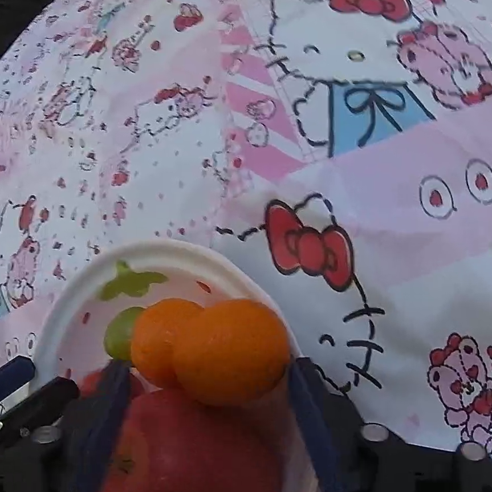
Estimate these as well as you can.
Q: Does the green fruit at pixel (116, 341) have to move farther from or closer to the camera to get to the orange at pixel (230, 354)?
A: closer
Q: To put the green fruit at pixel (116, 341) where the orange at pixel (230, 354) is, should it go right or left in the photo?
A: right
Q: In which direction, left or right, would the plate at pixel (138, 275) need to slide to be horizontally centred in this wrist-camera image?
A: right
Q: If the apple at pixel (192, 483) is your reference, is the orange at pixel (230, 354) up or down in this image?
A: up
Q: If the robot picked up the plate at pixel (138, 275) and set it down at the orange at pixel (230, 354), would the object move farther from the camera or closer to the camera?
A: closer
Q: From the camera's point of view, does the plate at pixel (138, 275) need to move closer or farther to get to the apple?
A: closer
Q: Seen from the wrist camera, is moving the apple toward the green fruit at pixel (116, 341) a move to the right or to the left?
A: left
